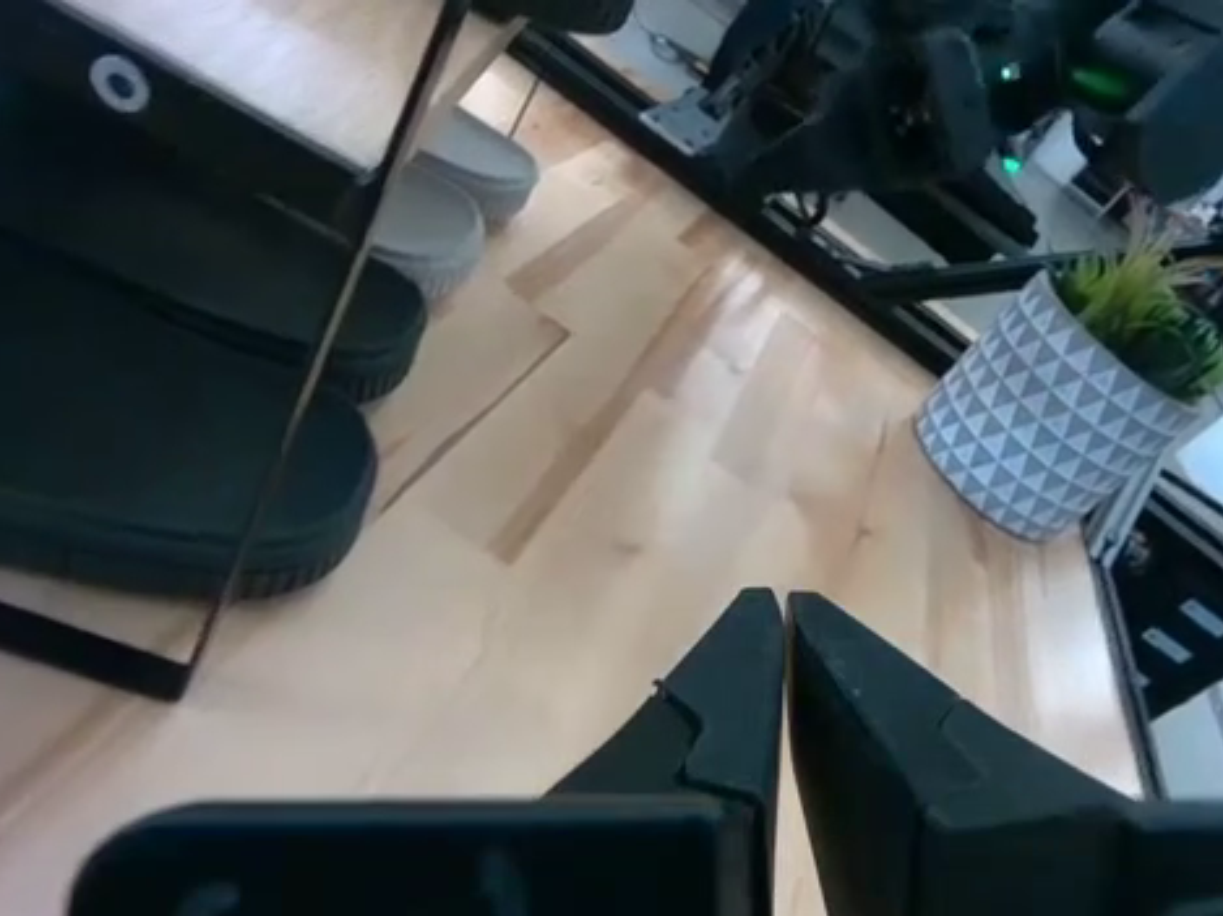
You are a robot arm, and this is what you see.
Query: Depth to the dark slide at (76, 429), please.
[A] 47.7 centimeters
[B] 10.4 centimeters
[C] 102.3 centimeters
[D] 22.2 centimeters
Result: [D]
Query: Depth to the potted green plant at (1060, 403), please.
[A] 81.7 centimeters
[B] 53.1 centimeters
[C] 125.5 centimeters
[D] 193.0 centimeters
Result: [B]
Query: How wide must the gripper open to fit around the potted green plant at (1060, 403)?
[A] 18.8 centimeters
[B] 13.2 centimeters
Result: [B]
